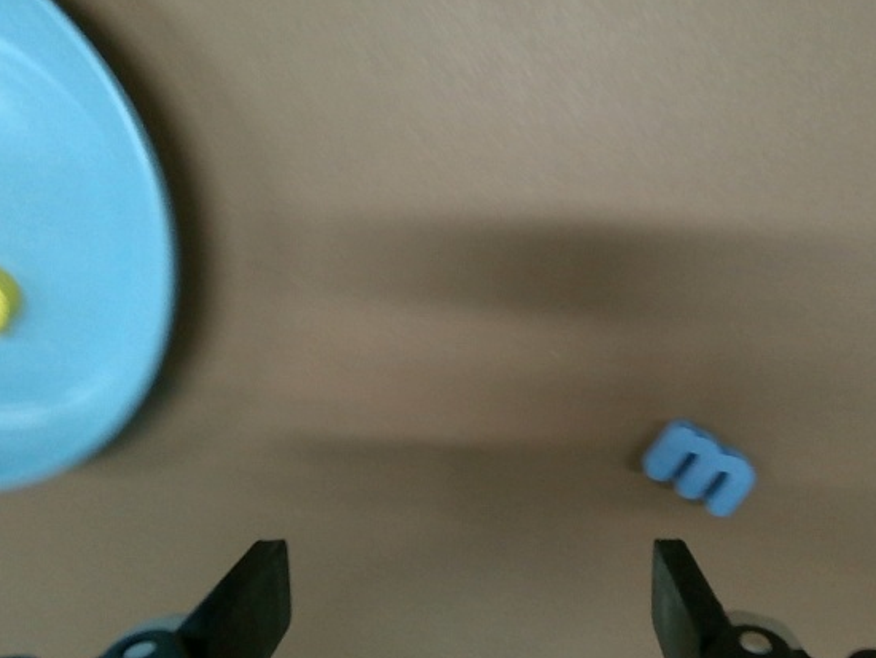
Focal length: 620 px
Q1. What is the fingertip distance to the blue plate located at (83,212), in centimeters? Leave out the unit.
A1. 18.0

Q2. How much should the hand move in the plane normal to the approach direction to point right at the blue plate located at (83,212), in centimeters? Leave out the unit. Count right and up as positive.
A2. -14.1, 9.5

